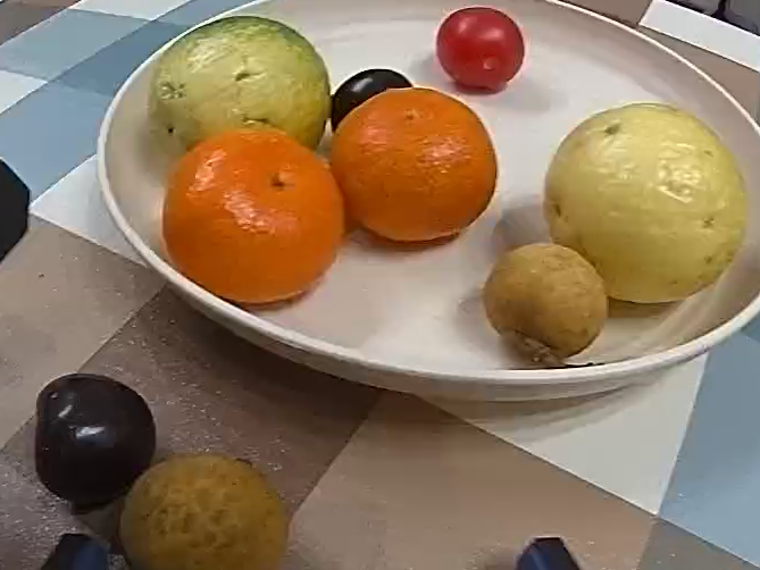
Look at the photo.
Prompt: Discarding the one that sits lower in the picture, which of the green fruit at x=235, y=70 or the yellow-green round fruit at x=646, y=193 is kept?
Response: The green fruit

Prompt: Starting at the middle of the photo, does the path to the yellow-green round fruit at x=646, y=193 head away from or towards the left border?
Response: Away from

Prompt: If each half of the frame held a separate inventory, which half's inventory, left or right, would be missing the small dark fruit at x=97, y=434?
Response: Right

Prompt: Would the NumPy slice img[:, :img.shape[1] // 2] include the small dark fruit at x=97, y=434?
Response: Yes

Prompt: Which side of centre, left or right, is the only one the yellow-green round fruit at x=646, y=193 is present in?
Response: Right

